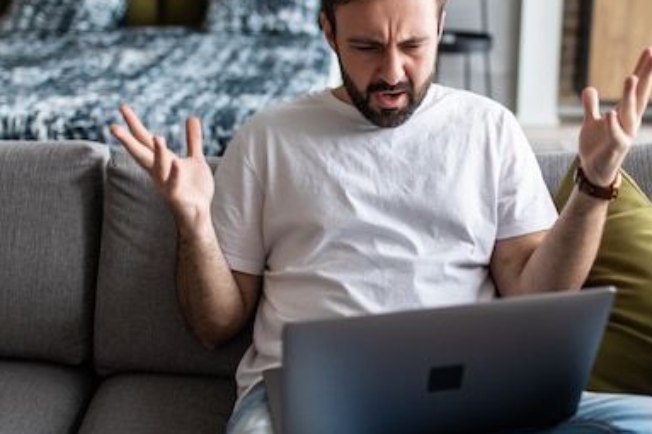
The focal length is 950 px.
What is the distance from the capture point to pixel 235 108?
9.13 ft

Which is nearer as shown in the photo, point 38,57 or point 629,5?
point 38,57

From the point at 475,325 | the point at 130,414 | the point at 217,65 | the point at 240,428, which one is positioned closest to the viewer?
the point at 475,325

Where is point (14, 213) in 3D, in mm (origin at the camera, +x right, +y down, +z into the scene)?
(-541, -7, 1687)

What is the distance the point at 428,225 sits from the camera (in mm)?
1440

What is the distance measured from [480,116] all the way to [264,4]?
2703 mm

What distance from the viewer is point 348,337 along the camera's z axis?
3.53 feet

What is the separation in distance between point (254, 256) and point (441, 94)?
1.28 ft

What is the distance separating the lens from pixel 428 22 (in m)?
1.41

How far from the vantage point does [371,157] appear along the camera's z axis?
4.76 feet

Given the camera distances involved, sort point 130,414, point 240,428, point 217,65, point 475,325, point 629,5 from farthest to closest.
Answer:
point 629,5 → point 217,65 → point 130,414 → point 240,428 → point 475,325

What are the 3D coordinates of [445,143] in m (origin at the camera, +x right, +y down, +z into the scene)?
(0.18, -0.11, 1.46)

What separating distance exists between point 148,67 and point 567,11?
2.26m

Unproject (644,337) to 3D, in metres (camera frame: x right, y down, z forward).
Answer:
(0.47, 0.18, 1.41)

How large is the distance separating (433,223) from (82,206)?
0.65m

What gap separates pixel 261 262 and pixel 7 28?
306 cm

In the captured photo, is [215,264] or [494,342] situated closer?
[494,342]

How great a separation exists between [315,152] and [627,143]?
1.52ft

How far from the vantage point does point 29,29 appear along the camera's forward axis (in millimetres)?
4126

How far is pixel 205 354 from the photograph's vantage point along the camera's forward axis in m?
1.64

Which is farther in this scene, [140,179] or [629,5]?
[629,5]

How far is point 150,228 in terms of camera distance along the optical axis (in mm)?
1660

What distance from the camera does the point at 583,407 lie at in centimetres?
125
